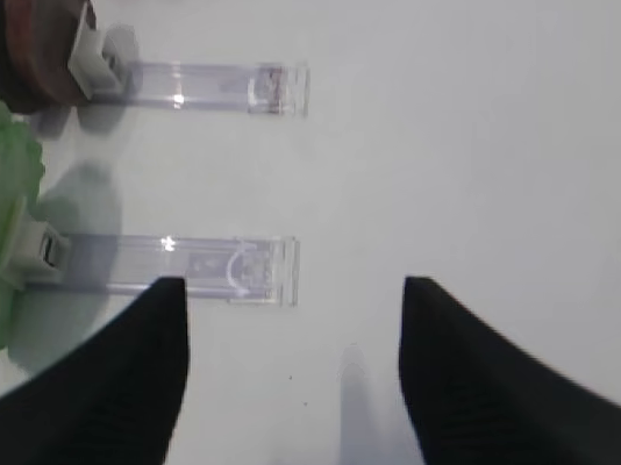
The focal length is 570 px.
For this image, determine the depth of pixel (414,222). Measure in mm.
approximately 333 mm
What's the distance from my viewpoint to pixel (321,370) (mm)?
approximately 300 mm
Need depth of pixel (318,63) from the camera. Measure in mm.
approximately 376 mm
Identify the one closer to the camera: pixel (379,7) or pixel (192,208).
pixel (192,208)
